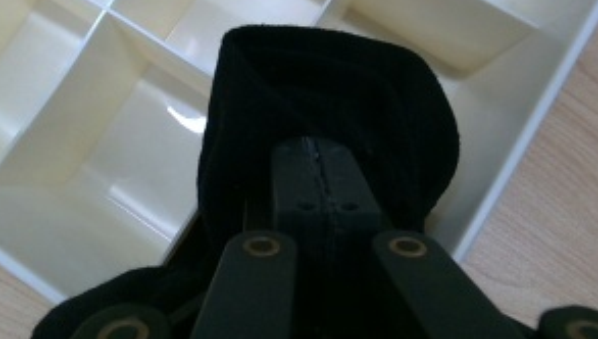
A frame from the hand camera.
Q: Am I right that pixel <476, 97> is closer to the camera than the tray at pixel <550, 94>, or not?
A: no
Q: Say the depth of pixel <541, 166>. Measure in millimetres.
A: 181 mm
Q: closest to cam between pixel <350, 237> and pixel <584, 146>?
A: pixel <350, 237>
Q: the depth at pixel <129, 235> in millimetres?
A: 165 mm
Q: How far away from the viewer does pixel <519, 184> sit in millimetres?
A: 180 mm
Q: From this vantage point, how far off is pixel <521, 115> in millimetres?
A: 106 mm
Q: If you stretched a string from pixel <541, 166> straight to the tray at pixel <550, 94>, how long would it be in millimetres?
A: 91 mm
